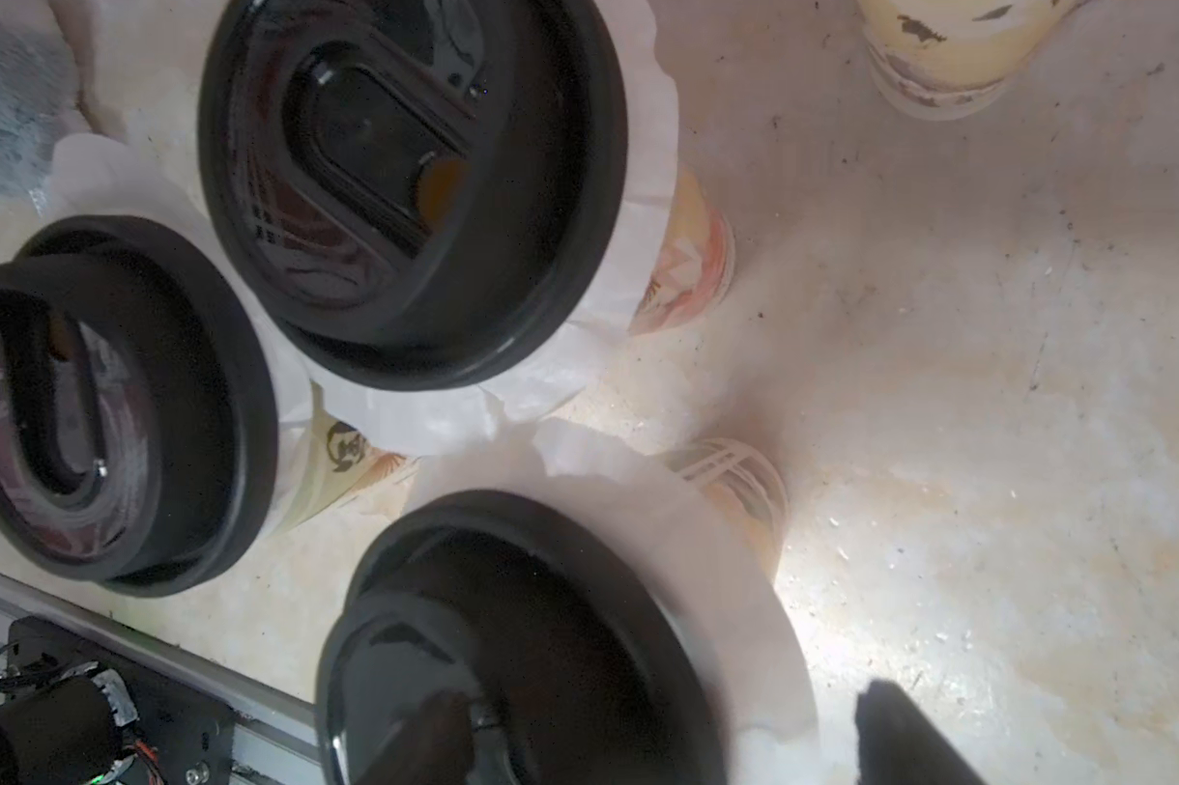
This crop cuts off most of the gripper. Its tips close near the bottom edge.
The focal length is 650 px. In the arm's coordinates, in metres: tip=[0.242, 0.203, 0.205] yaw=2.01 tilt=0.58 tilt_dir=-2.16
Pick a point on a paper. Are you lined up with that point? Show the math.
Paper: pixel (778, 709)
Spot straight below the gripper: (694, 691)
Offset right in the image ≈ 0.013 m
Offset up in the image ≈ -0.004 m
Image right, in the arm's axes = (cos(yaw), sin(yaw)) = (cos(2.01), sin(2.01)) = (-0.425, 0.905)
Image up, in the arm's axes = (-sin(yaw), cos(yaw)) = (-0.905, -0.425)
Move = offset right · image right + offset up · image up = 0.013 · (-0.425, 0.905) + (-0.004) · (-0.905, -0.425) = (-0.002, 0.013) m
Goal = tip + move = (0.242, 0.203) + (-0.002, 0.013) = (0.240, 0.216) m
Distance to move = √((-0.002)² + 0.013²) = 0.013 m
Lined up (within 0.02 m)? 0.013 < 0.02, so yes
